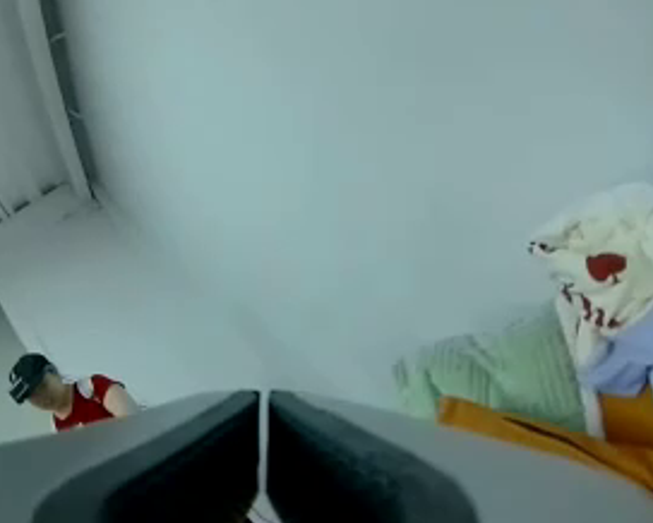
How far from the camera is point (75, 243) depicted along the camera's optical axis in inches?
80.10

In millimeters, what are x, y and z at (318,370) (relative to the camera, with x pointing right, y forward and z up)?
(-30, 1582, -477)

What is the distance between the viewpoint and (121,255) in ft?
6.83

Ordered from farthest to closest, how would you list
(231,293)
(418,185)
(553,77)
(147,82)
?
(231,293) → (147,82) → (418,185) → (553,77)

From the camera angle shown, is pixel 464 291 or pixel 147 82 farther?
pixel 147 82

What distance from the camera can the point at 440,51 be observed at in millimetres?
513

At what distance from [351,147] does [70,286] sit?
2061 millimetres

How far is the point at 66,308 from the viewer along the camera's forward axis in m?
1.88

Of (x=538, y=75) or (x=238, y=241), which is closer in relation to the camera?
(x=538, y=75)

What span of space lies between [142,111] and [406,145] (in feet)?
3.48

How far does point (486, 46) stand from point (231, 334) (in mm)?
1884

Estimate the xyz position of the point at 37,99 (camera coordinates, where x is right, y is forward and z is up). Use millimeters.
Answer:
(-1471, 1383, 810)

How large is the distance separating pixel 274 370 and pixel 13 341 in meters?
1.74

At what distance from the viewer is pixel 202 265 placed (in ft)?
5.65

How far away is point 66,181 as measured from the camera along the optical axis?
202.1 centimetres

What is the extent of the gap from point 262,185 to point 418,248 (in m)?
0.48

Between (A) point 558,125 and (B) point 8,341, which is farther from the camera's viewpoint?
(B) point 8,341

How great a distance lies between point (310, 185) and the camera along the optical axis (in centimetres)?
89.6

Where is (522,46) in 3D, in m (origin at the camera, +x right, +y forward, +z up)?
(0.286, 0.439, 0.290)

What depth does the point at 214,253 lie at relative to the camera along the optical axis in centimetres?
153.5

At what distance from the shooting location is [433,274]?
827 mm

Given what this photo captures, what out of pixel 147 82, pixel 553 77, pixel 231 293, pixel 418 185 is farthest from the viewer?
pixel 231 293

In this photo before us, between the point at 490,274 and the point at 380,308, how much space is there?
1.189 feet
